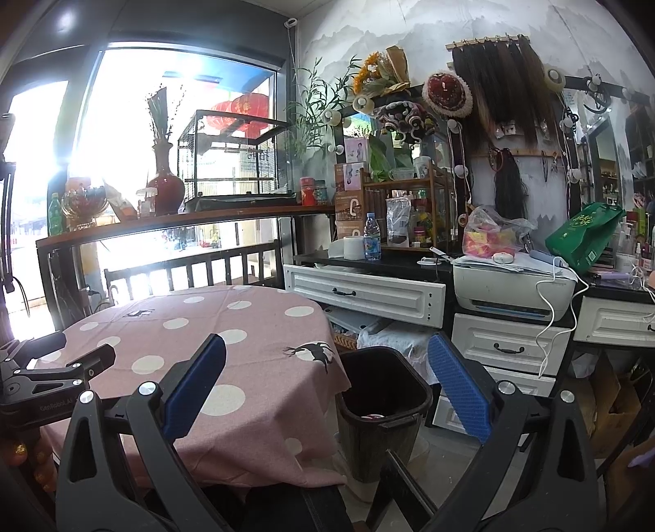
Depth-wise, point <255, 182> exceeds point <274, 319> by 1013 mm.
Seen from the camera, point <294, 289> lies at a depth of 1186 mm.
Relative to the camera, point <274, 208> sits at a depth of 1176 mm.
In this image, the depth of point <473, 95> is roughly 790 mm.
Point <476, 383> is at a depth of 69 mm.
Seen from the camera, point <136, 174> lies at a depth of 1048 mm.
